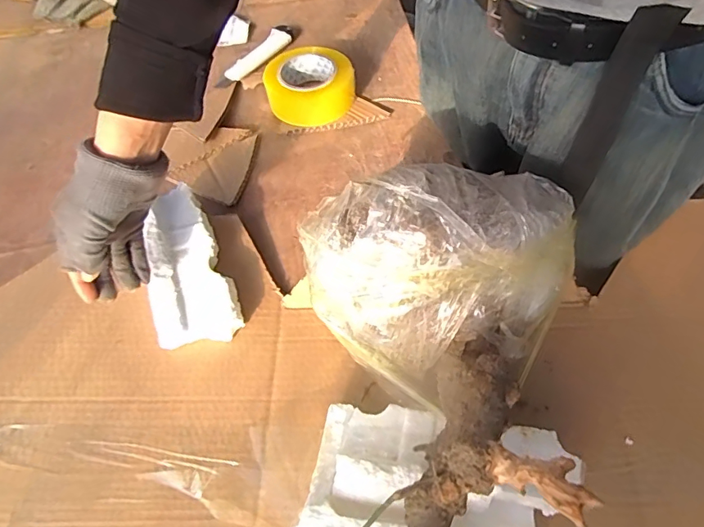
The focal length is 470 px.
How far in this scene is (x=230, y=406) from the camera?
46.8 cm

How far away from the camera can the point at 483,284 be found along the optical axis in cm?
36.7

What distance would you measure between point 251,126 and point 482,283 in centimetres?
45.4

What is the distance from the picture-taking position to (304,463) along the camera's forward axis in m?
0.433

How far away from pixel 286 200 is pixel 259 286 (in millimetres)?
130

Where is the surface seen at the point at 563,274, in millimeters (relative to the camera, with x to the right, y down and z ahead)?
(179, 9, 389)

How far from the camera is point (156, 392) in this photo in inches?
18.86

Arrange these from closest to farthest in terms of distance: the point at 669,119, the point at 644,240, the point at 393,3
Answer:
the point at 669,119 < the point at 644,240 < the point at 393,3

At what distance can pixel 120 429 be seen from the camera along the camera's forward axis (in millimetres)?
463

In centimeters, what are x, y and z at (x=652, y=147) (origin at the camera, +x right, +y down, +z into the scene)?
(28.0, -10.8, 42.1)

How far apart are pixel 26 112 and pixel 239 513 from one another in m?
0.691

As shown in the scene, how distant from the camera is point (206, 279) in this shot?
50.2 centimetres

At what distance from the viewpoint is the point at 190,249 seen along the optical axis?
1.695ft

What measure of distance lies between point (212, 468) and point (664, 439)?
410 mm

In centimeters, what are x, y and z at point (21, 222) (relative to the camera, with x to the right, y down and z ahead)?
(-41.2, -5.1, 61.9)

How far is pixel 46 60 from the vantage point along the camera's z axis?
32.13 inches

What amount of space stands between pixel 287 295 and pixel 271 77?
13.53 inches

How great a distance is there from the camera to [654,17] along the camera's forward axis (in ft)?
0.974

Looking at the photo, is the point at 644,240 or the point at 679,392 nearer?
the point at 679,392

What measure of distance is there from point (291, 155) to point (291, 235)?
0.134 meters

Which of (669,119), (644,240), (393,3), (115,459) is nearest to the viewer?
(669,119)

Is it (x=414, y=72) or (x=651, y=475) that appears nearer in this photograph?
(x=651, y=475)

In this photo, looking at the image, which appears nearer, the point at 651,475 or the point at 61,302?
the point at 651,475
